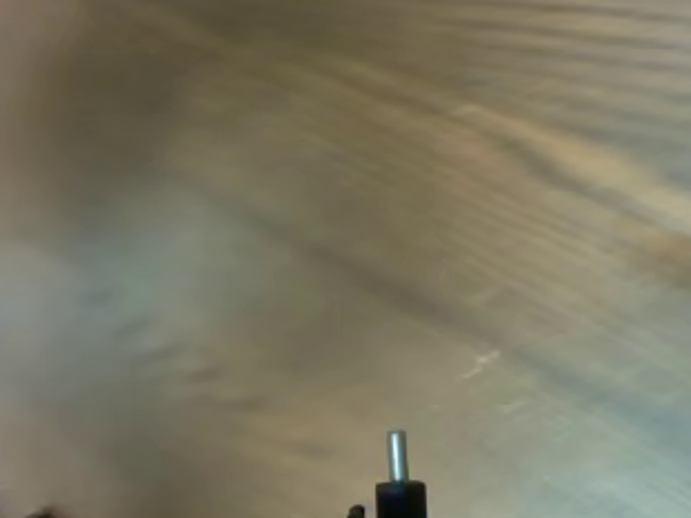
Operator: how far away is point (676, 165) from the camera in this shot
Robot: about 204mm
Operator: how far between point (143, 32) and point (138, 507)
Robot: about 275mm
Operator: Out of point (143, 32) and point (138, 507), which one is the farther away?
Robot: point (138, 507)
